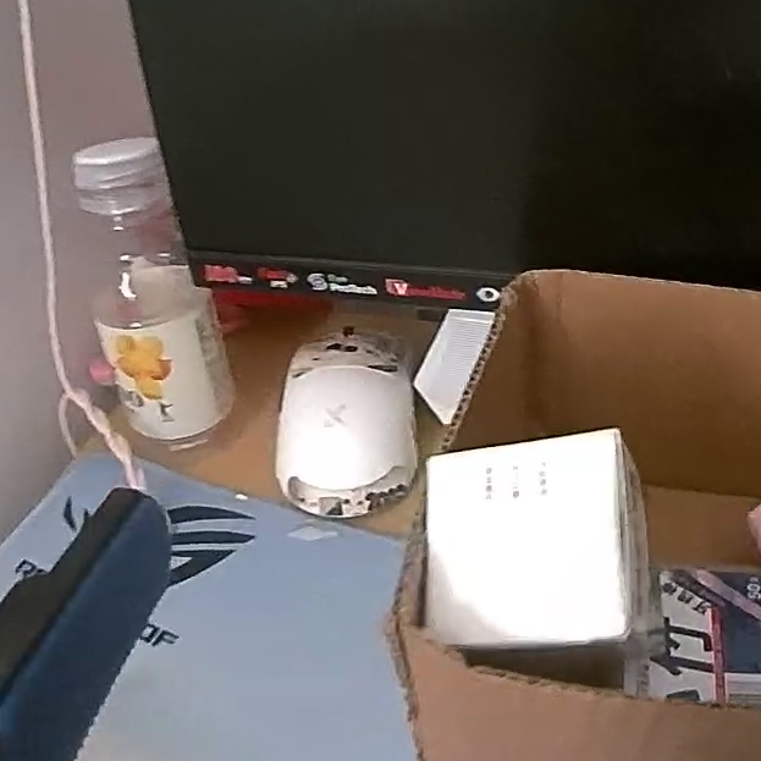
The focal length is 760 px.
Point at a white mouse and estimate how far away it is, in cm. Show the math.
Position in the image: (349, 455)
Edge pixels: (279, 422), (414, 422)
Size in the image = 414 - 279 = 135 px
Actual size ≈ 5.9 cm
Depth = focal length * actual size / size in the image = 760 * 5.9 / 135 = 33.2 cm
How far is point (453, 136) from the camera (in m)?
0.24
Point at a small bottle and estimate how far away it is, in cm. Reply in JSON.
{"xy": [159, 334], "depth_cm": 29.5}
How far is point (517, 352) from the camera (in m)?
0.25
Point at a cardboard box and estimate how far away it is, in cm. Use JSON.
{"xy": [722, 389], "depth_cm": 26.4}
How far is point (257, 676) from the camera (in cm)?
23.3
